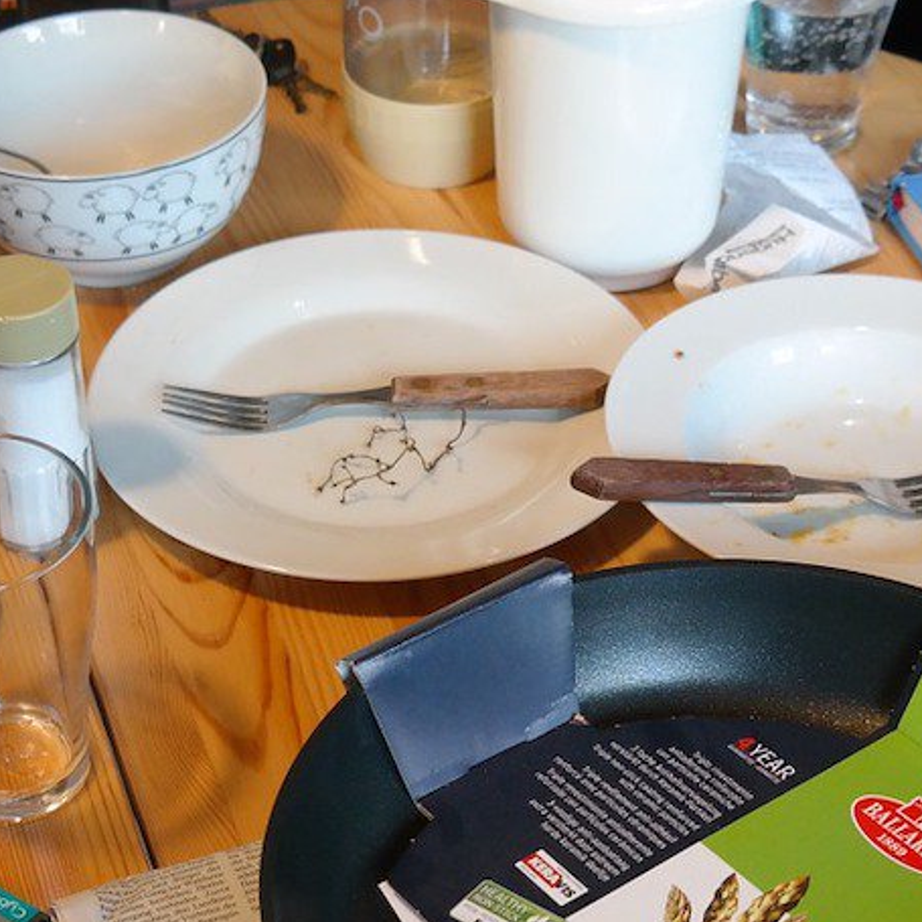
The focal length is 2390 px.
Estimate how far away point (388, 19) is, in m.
1.23
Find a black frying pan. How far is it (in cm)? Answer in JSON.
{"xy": [815, 683], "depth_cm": 90.1}
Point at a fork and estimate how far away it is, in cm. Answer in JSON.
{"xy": [400, 396], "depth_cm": 105.7}
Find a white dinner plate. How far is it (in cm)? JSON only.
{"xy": [325, 450], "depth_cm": 104.6}
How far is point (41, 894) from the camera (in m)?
0.87
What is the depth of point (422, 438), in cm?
105.5
